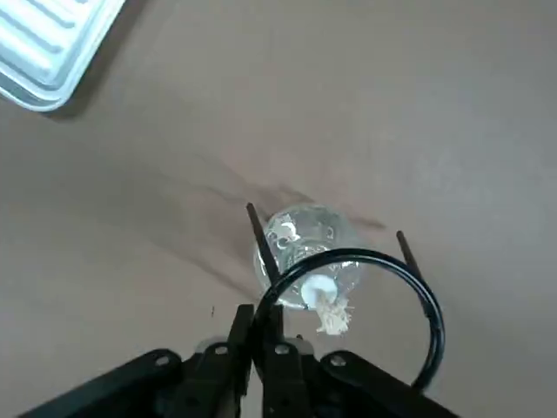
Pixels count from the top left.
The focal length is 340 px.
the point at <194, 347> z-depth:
302 mm.
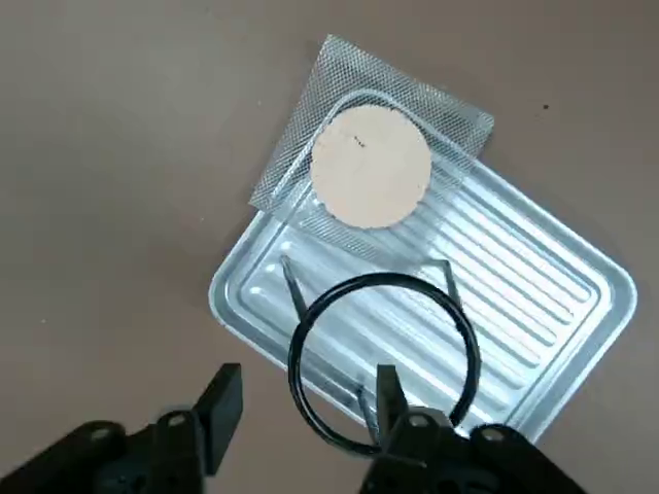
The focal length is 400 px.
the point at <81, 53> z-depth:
285 mm.
